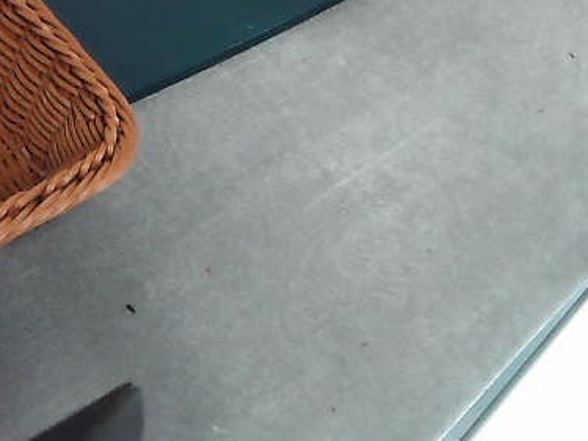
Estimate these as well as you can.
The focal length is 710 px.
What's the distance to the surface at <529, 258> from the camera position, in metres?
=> 0.443 m.
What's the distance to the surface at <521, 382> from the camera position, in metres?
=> 0.402 m.
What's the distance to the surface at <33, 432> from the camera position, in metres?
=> 0.324 m.
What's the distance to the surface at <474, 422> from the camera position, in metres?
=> 0.384 m.
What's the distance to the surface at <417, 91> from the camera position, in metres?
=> 0.480 m.
